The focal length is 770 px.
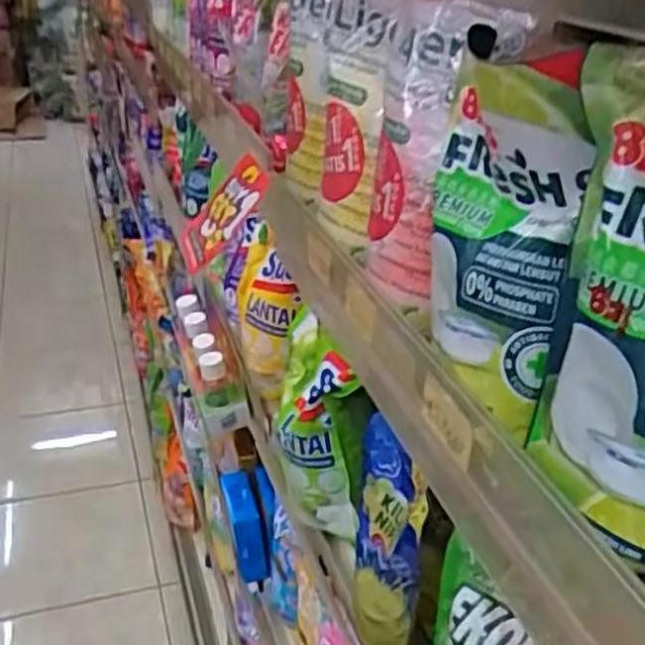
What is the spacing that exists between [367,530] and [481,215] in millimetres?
285

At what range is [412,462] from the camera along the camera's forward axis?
0.54m

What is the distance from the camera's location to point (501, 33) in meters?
0.41

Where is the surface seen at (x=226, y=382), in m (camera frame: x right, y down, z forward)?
(-0.114, 0.072, 0.916)

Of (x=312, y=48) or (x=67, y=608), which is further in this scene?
(x=67, y=608)

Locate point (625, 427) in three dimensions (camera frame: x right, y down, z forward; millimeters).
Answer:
(114, 40, 291)

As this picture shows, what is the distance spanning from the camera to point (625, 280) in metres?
0.28

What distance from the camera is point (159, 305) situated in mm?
2127

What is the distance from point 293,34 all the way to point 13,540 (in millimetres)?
2047

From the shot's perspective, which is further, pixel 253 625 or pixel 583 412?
pixel 253 625

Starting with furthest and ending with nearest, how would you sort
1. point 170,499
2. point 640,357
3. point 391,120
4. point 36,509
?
point 36,509, point 170,499, point 391,120, point 640,357

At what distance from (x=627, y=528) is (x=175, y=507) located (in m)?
1.77

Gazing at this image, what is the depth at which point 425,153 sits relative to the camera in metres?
0.44

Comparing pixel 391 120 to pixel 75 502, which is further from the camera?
pixel 75 502

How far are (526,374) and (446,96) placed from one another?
164mm

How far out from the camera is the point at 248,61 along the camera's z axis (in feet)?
3.08

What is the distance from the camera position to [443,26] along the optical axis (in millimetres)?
423

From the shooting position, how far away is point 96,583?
2.12 m

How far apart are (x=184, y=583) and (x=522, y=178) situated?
1838 mm

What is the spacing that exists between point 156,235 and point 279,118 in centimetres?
138.3

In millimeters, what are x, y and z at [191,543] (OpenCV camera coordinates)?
(-333, 563, 1977)

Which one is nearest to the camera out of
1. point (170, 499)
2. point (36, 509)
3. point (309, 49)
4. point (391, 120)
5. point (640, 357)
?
point (640, 357)

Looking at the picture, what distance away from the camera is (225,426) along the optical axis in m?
0.93
